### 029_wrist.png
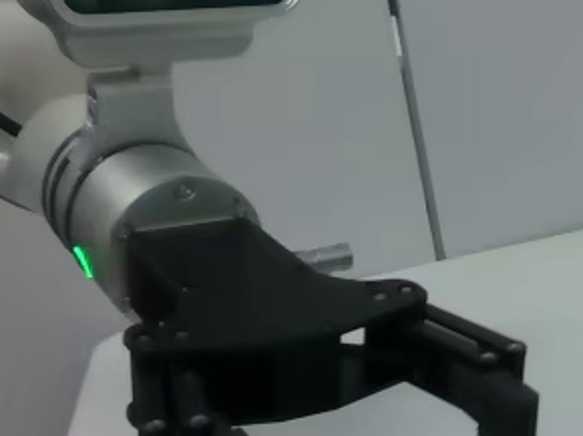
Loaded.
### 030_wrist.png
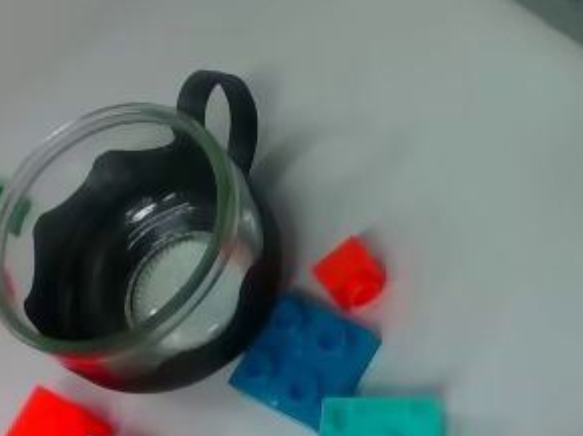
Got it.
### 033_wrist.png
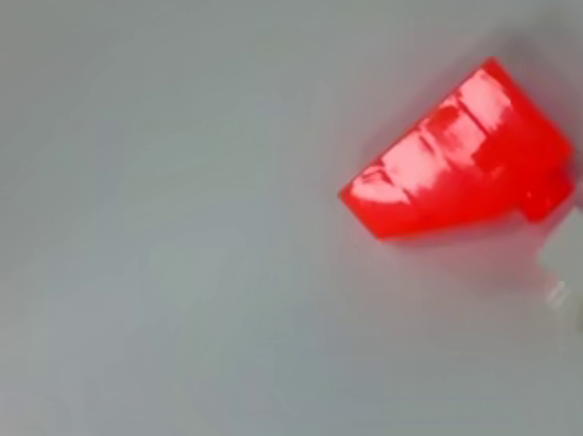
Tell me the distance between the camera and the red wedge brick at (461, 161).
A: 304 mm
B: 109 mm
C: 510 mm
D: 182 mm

D

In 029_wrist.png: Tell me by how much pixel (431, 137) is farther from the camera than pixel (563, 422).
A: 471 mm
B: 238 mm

B

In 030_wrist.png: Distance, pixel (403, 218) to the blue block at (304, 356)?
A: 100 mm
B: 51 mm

B

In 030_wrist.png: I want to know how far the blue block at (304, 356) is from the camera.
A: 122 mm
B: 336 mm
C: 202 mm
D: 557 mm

B

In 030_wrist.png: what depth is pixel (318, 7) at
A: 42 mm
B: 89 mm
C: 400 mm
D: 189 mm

C

